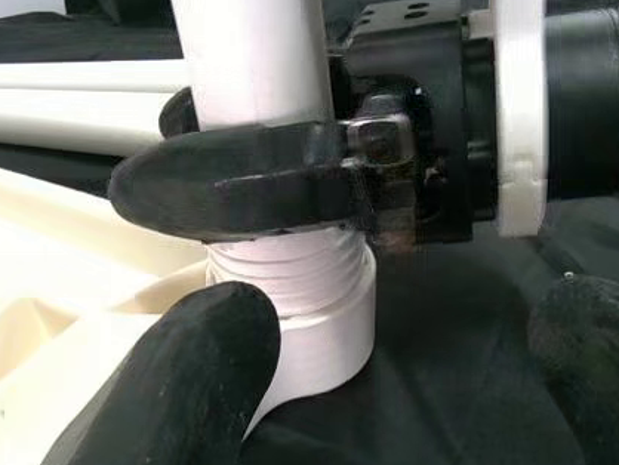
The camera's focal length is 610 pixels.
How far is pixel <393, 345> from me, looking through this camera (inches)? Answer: Approx. 7.5 inches
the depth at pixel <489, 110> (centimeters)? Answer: Approx. 13.0 centimeters
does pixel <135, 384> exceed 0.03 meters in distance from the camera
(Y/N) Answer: Y
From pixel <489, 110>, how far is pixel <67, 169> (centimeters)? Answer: Approx. 24.0 centimeters
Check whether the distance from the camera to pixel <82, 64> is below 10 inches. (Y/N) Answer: N
